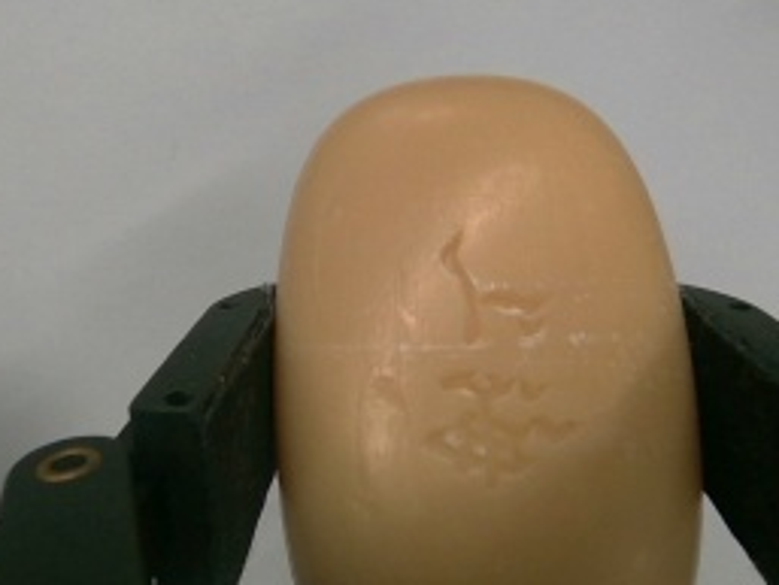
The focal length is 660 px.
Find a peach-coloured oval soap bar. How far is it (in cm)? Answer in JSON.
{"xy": [489, 453], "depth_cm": 7.4}
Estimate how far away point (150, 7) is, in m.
0.246
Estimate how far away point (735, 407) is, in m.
0.081
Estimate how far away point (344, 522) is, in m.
0.075
